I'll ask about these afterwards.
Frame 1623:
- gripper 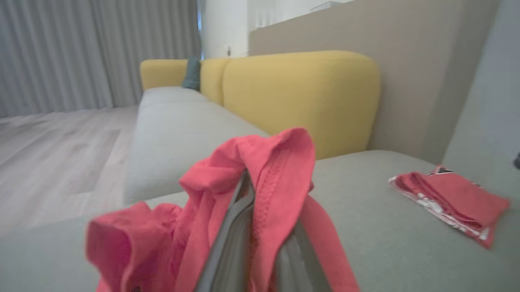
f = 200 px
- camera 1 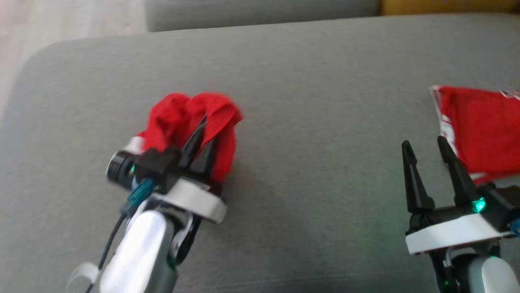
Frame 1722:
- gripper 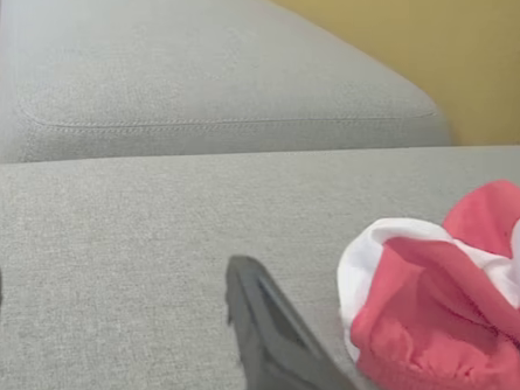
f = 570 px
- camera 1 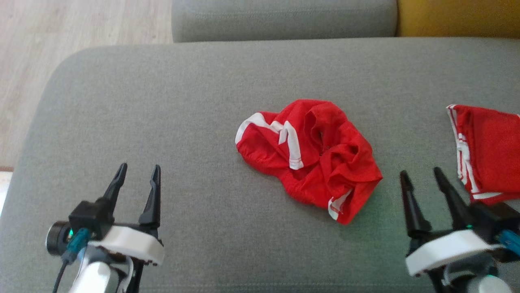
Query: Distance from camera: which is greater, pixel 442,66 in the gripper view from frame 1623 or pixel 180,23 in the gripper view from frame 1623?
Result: Pixel 180,23 in the gripper view from frame 1623.
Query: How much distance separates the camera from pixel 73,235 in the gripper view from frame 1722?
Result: ~0.34 m.
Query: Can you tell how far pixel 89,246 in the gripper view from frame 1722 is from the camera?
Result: ~0.33 m.
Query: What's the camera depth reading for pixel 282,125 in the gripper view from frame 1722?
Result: ~0.69 m.
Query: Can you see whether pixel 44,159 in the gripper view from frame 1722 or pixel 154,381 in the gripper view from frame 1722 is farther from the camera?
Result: Pixel 44,159 in the gripper view from frame 1722.
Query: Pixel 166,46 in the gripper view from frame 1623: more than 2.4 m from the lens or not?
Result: Yes.
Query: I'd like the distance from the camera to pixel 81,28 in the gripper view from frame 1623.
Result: ~2.57 m.
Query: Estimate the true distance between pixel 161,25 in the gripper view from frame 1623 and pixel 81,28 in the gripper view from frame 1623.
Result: ~1.04 m.
